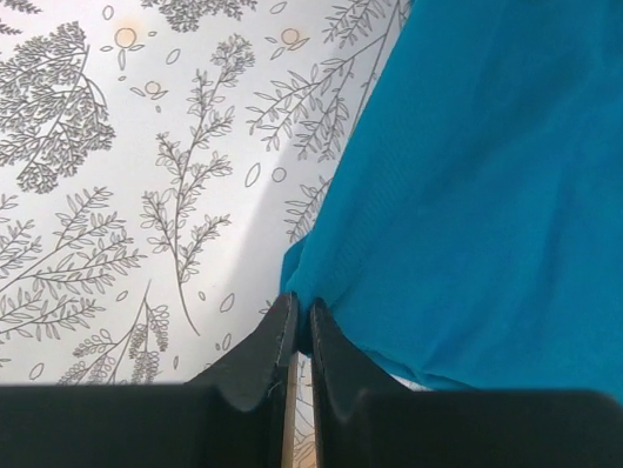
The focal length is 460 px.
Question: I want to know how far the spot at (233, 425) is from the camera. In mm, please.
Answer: 43

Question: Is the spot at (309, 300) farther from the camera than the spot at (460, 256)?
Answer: No.

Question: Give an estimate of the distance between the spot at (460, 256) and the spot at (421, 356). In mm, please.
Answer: 44

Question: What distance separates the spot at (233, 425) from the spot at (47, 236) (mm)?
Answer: 184

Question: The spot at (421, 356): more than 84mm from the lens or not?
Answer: Yes.

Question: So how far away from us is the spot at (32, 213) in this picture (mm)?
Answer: 194

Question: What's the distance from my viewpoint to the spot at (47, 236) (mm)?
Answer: 193

